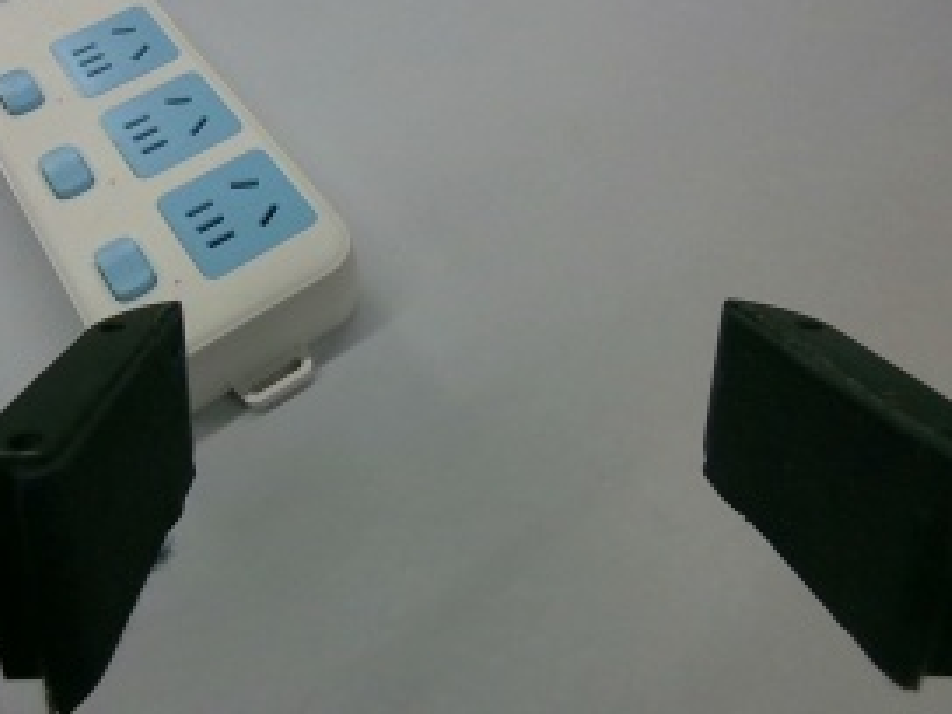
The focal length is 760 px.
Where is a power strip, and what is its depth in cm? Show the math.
Pixel: (176, 215)
Edges: (57, 266), (243, 106)
Apparent span = √((243 − 57)² + (266 − 106)²) = 245 px
Actual span ≈ 7.2 cm
Depth = focal length × actual span / apparent span = 760 × 7.2 / 245 = 22.3 cm
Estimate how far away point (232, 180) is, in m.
0.214
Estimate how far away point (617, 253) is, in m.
0.234
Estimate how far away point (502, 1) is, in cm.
30.4
